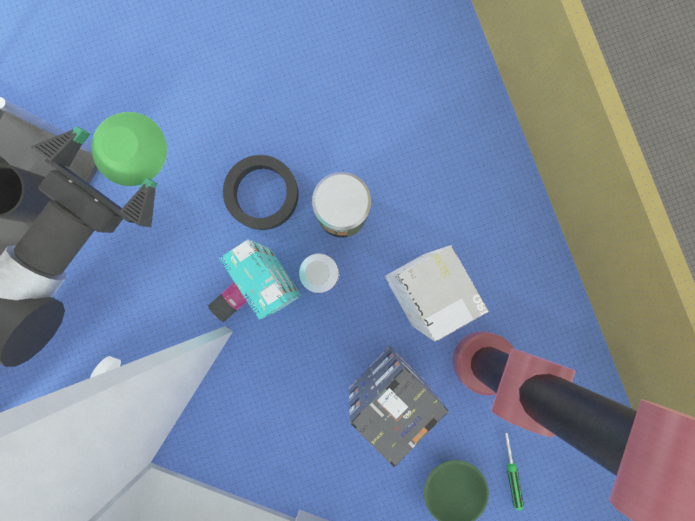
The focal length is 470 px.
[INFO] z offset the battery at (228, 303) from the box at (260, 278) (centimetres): 12.9
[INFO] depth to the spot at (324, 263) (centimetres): 58.0
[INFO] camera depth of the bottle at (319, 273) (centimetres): 57.9
